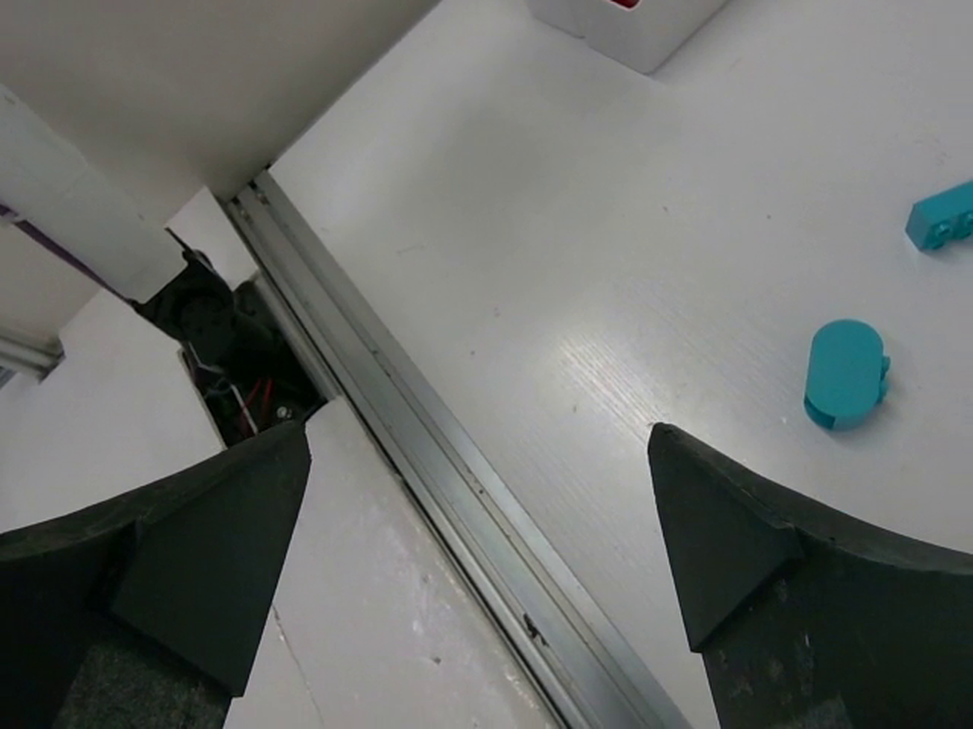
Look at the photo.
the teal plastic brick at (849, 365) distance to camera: 35.3cm
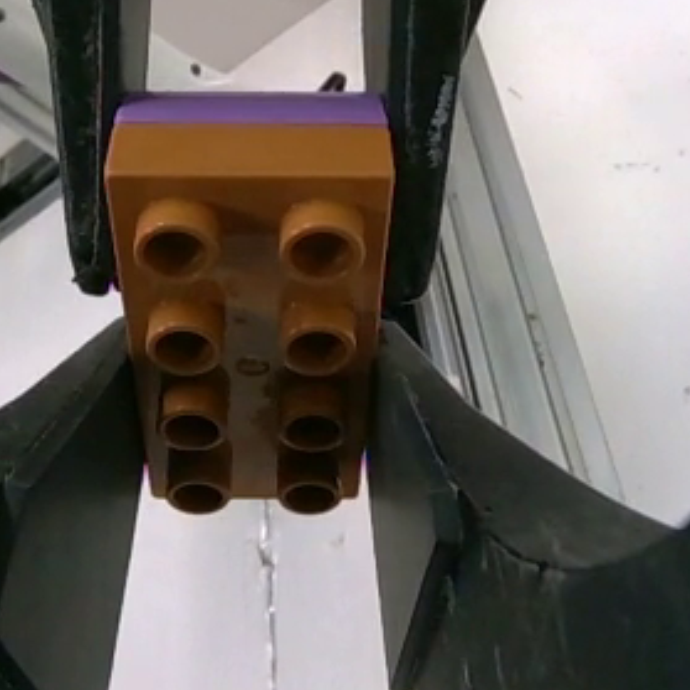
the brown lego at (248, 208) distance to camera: 10.8cm
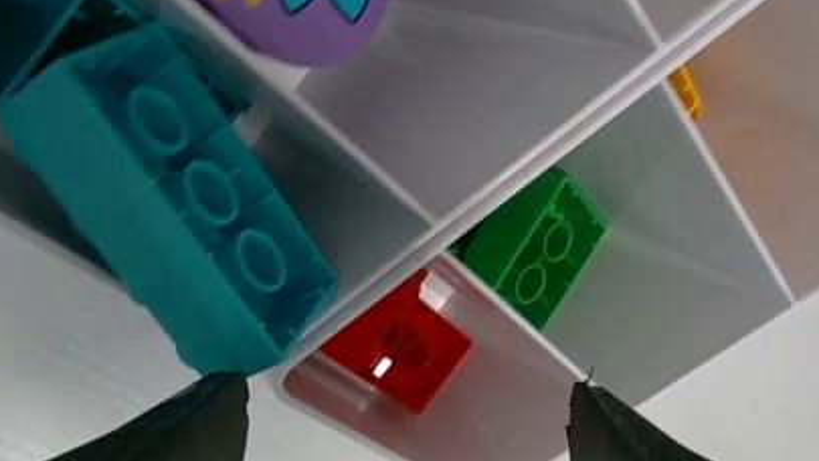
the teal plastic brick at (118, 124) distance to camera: 12.9cm
